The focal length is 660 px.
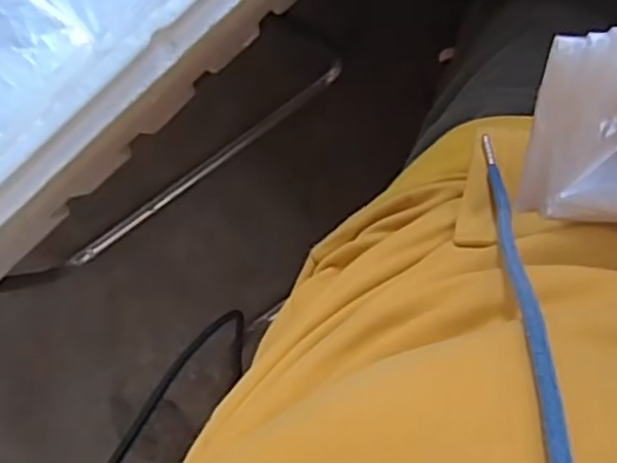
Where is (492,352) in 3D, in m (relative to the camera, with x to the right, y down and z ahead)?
(0.059, 0.038, 0.203)

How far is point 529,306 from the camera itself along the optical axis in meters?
0.208

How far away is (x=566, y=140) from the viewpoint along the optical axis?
0.272 metres

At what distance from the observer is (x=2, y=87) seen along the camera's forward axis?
39.9 cm

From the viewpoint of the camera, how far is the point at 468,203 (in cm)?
33.6

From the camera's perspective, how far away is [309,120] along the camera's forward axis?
3.148 feet

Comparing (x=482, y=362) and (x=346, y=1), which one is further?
(x=346, y=1)

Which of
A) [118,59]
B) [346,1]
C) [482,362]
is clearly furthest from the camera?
[346,1]

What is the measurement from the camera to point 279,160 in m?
0.975

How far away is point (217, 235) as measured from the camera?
38.85 inches

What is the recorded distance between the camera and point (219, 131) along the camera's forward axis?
970 mm

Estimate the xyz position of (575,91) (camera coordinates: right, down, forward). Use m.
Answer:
(0.109, -0.057, 0.260)

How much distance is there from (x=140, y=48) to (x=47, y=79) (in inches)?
2.19

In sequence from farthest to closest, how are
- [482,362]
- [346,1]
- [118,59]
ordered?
[346,1], [118,59], [482,362]

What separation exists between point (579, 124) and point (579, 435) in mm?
135

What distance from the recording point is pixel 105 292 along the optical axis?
953 millimetres

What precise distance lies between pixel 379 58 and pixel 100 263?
0.477m

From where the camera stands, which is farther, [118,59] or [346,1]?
[346,1]

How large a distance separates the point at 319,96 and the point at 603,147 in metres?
0.710

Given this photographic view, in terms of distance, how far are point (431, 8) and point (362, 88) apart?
143mm

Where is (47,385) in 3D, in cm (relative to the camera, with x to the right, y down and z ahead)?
(-36.4, 22.1, 98.2)
